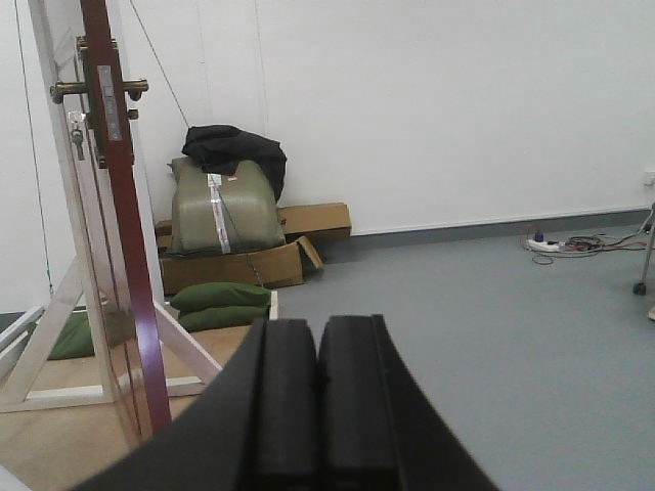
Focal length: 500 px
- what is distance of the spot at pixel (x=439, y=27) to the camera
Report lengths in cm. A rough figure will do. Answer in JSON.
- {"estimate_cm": 312}
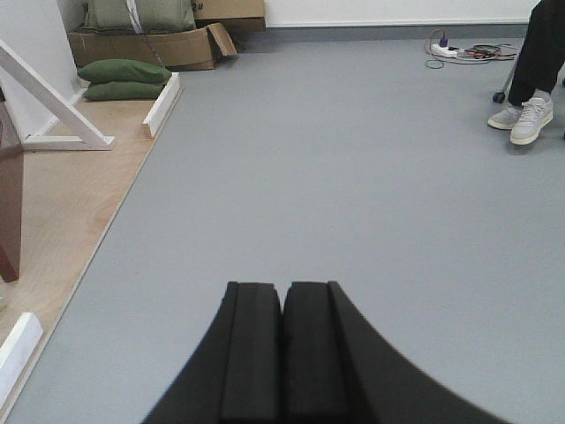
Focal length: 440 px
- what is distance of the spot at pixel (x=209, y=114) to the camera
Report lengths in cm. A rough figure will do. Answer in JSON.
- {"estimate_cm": 231}
